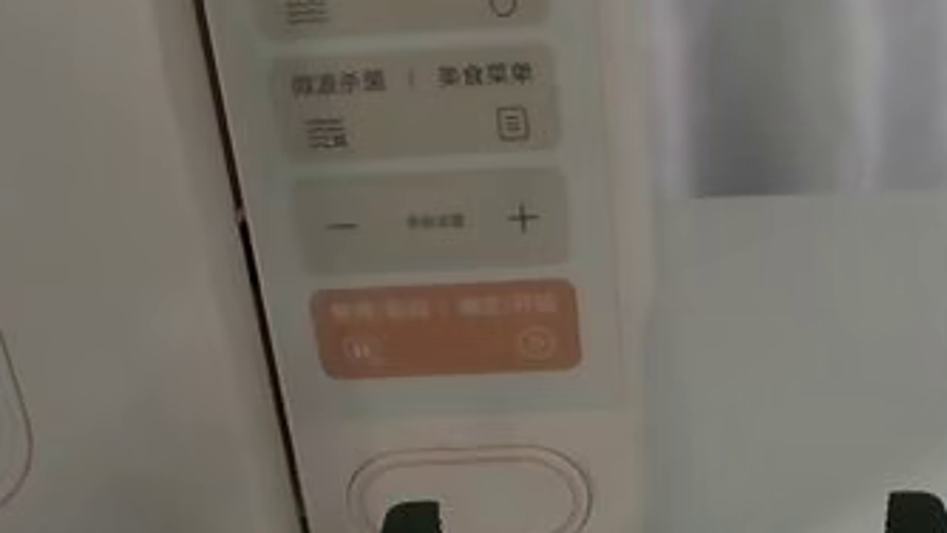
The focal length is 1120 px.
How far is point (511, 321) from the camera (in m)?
0.248
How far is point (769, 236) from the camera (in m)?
0.476
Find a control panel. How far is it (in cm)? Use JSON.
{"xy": [401, 15], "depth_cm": 22.2}
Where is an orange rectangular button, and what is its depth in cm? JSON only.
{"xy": [446, 327], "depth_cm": 24.8}
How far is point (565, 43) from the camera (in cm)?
22.4
